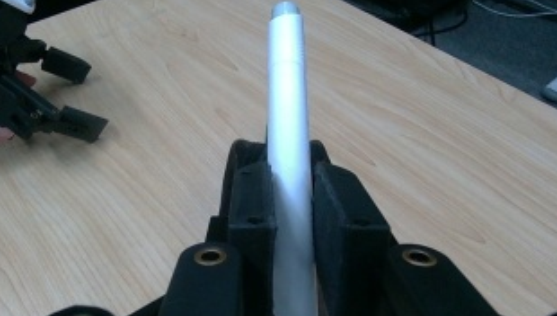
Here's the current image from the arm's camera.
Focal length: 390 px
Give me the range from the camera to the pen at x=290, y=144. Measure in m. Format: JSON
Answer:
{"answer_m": 0.114}
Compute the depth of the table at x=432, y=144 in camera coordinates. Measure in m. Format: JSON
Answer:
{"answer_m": 0.356}
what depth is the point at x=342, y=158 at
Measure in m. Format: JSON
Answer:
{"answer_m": 0.338}
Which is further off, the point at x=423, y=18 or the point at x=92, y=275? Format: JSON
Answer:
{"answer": "point at x=423, y=18"}
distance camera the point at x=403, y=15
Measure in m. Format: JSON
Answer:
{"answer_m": 1.687}
